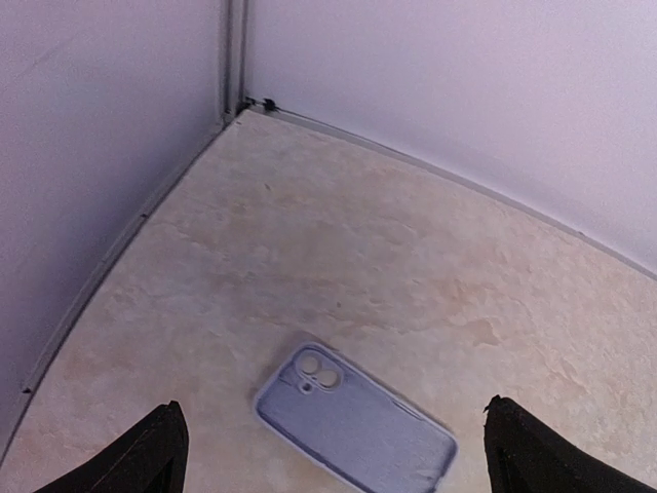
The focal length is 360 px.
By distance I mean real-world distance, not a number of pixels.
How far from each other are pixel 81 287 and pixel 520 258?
46.7 centimetres

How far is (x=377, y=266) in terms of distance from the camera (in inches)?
13.05

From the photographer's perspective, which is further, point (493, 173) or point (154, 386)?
point (493, 173)

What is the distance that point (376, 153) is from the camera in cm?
42.8

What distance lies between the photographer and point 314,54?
1.315 feet

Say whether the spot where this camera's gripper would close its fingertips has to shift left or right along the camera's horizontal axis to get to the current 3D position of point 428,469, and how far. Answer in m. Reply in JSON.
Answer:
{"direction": "right", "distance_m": 0.072}

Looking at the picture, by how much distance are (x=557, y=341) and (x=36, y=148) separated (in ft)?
1.648

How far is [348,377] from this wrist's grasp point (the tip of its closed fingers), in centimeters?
17.6

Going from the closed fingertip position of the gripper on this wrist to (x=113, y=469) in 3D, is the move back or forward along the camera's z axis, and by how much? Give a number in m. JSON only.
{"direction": "back", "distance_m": 0.035}

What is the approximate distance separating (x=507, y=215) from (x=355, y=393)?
290mm

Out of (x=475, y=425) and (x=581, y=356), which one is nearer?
(x=475, y=425)

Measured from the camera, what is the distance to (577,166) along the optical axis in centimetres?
38.4

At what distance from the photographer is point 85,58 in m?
0.217

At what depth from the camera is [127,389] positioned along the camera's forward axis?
0.747 feet

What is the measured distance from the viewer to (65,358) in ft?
0.745

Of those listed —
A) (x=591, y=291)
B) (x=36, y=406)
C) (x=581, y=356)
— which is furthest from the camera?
(x=591, y=291)

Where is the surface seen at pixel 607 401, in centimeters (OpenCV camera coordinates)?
(29.4, 16.3, 28.0)

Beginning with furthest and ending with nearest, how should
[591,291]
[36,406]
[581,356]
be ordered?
1. [591,291]
2. [581,356]
3. [36,406]

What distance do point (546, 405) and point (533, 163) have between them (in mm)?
295

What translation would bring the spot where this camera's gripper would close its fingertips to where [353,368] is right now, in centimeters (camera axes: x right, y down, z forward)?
(1.7, 4.0, 16.8)

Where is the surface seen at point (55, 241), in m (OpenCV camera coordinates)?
(-0.244, -0.005, 0.260)

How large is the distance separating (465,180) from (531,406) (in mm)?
290

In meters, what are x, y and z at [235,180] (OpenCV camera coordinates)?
(-0.097, -0.069, 0.364)

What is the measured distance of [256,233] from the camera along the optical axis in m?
0.329

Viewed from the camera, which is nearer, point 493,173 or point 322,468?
point 322,468

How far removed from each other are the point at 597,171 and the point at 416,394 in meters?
0.370

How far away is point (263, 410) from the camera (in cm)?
23.8
